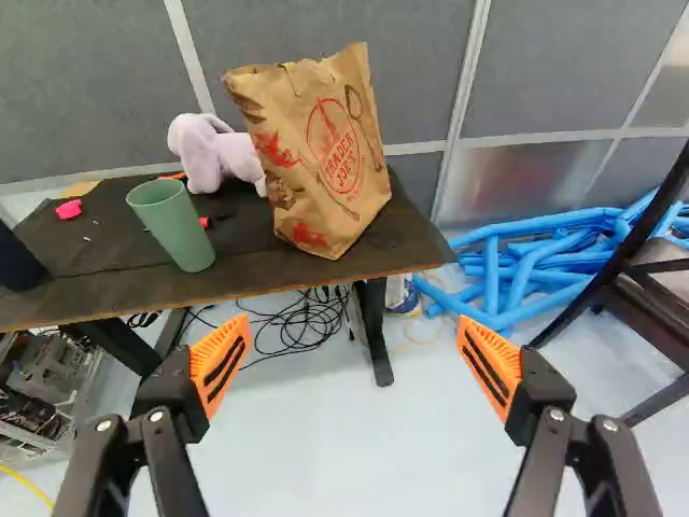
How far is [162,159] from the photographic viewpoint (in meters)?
0.941

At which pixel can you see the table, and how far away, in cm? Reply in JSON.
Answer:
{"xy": [108, 291], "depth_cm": 49.3}

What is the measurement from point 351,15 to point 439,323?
3.897ft

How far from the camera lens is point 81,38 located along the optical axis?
27.54 inches

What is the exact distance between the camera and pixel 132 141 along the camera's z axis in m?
0.888

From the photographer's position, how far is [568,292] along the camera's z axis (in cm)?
104.4

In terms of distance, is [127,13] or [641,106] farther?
[641,106]

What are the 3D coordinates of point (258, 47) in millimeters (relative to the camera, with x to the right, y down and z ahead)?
(-309, -719, 818)

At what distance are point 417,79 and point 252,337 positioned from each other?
1.221 metres

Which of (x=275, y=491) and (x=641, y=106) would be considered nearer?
(x=275, y=491)

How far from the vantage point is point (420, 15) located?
816mm

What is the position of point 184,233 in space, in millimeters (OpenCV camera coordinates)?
(-310, -68, 468)

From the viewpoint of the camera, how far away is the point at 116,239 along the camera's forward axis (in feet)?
1.998

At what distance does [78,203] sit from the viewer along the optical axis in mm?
709

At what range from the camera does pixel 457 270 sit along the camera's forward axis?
141.6 centimetres

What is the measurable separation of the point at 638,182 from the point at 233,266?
2121 millimetres

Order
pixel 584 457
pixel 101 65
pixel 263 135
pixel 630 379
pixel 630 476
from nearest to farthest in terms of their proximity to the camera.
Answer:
pixel 630 476 → pixel 584 457 → pixel 263 135 → pixel 101 65 → pixel 630 379

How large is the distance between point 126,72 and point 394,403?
1408mm
